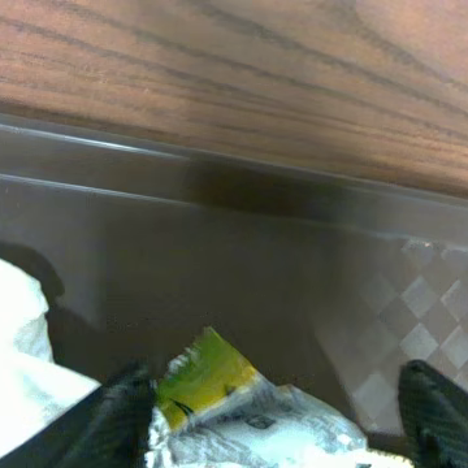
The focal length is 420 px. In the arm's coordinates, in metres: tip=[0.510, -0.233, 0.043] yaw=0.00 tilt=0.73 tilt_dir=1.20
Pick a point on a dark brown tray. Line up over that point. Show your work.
Dark brown tray: at (352, 274)
Where the gripper would land: (230, 365)
Error right in the picture ≈ 0.044 m
Error up in the picture ≈ 0.032 m
Picture right, in the arm's axes = (cos(yaw), sin(yaw)) = (cos(0.00), sin(0.00)) = (1.000, 0.000)
Picture up, in the arm's axes = (-sin(yaw), cos(yaw)) = (0.000, 1.000)
Move = error right × picture right + error up × picture up = 0.044 × (1.000, 0.000) + 0.032 × (0.000, 1.000) = (0.044, 0.032) m
Target = tip + move = (0.510, -0.233) + (0.044, 0.032) = (0.554, -0.201) m
Distance to move = √(0.044² + 0.032²) = 0.054 m
Lined up before moving (within 0.02 m)? 0.054 ≥ 0.02, so no
